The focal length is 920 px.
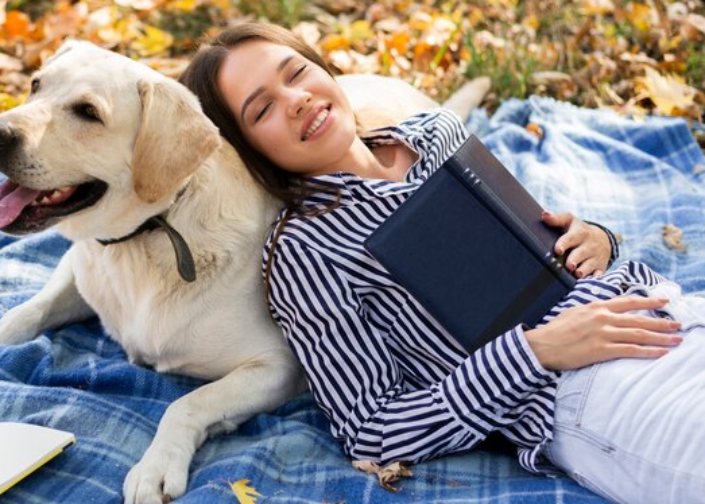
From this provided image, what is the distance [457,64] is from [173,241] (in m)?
2.92

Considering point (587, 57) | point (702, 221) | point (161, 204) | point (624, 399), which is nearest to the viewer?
point (624, 399)

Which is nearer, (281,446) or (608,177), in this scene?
(281,446)

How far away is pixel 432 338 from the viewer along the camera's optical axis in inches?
108

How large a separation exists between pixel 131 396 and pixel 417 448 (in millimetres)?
986

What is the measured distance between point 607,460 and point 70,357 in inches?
73.6

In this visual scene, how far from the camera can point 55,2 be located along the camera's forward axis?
18.8ft

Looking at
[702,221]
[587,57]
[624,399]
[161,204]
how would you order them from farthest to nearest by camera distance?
[587,57] → [702,221] → [161,204] → [624,399]

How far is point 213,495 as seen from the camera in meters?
2.43

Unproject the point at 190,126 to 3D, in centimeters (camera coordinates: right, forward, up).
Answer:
(-48, 269, 37)

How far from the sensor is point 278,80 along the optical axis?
2915 mm

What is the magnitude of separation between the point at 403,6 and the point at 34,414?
3.93 metres

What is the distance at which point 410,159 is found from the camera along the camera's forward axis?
325cm

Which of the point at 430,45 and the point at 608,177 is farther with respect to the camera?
the point at 430,45

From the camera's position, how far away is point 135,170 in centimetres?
266

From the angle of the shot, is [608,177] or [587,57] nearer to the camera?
[608,177]

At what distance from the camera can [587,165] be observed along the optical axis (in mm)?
4317

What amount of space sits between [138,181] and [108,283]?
50 centimetres

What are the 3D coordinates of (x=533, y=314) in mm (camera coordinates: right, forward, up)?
(530, 2709, -184)

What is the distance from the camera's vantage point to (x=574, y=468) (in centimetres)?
246

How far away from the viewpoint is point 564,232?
9.86 ft

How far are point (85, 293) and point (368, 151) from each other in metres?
1.09

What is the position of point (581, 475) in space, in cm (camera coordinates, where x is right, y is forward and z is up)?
(60, 244, -59)
